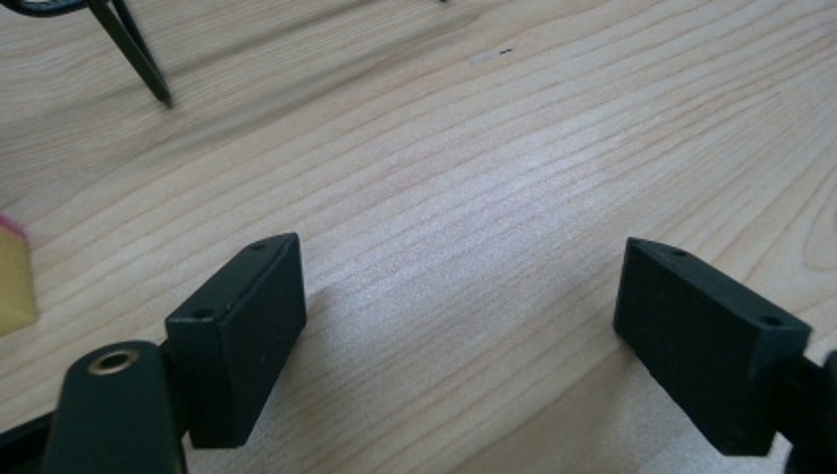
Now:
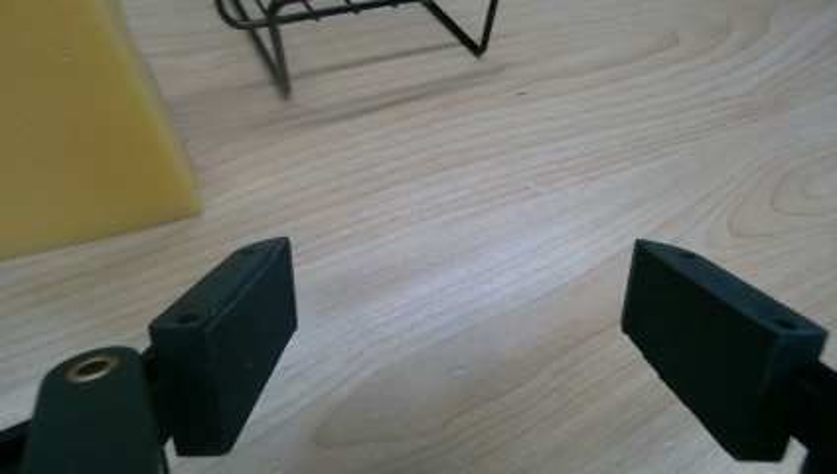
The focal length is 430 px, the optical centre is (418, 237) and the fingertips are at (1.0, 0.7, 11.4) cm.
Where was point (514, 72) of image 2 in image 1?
[495, 17]
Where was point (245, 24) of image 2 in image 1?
[47, 8]
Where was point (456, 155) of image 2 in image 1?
[418, 164]
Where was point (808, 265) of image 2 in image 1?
out of view
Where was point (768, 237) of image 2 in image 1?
out of view
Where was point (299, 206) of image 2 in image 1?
[185, 285]
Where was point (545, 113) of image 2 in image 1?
[544, 77]
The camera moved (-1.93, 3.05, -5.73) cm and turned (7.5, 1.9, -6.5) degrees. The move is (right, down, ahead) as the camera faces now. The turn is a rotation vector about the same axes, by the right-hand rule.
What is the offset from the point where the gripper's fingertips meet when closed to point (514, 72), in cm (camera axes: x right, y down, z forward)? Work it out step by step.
Match in image 1: (495, 17)
Lens distortion: small
Corrected for the turn = (495, 17) rotated by (-7.5, -1.9, 6.5) degrees = (496, 93)
Parallax in y = 93 - 72 = 21 px
Pixels from centre = 93 - 237 = -144 px
Depth = (focal length * move down - pixels from centre * move ahead) / parallax = (430 * 3.05 - (-144) * (-5.73)) / 21 = (1311.5 - 825.12) / 21 = 486.38 / 21 = 23.2 cm
Right of the camera = (x - centre x) * depth / focal length = (514 - 418) * 23.2 / 430 = 5.2 cm
Down from the camera = (y - centre y) * depth / focal length = (72 - 237) * 23.2 / 430 = -8.9 cm
From the fingertips = (right, down, depth) - fingertips = (5.2, -8.9, 23.2) - (1.0, 0.7, 11.4) = (4.2, -9.6, 11.8) cm
Between the fingers? no
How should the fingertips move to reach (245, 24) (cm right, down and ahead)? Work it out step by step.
Match in image 1: (47, 8)
Lens distortion: small
Corrected for the turn = (47, 8) rotated by (-7.5, -1.9, 6.5) degrees = (71, 32)
Parallax in x = 71 - 245 = -174 px
Pixels from centre = 71 - 418 = -347 px
Depth = (focal length * move right - pixels from centre * move ahead) / parallax = (430 * (-1.93) - (-347) * (-5.73)) / (-174) = (-829.9 - 1988.31) / (-174) = -2818.21 / (-174) = 16.2 cm
Right of the camera = (x - centre x) * depth / focal length = (245 - 418) * 16.2 / 430 = -6.5 cm
Down from the camera = (y - centre y) * depth / focal length = (24 - 237) * 16.2 / 430 = -8.0 cm
From the fingertips = (right, down, depth) - fingertips = (-6.5, -8.0, 16.2) - (1.0, 0.7, 11.4) = (-7.5, -8.7, 4.8) cm
Between the fingers? no
